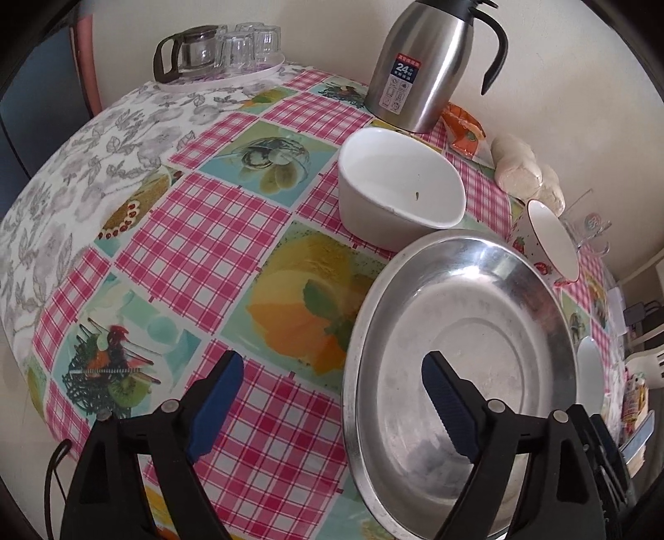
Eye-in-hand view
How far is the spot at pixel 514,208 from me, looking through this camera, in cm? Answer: That's 30.9 centimetres.
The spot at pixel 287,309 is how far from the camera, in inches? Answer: About 7.2 inches.
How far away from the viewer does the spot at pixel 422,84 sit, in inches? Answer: That's 10.0 inches.
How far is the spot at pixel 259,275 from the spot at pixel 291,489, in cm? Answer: Around 15.8 centimetres, point to point.
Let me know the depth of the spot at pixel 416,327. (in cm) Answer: Approximately 16.5 centimetres.
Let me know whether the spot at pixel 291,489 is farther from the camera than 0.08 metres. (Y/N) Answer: Y
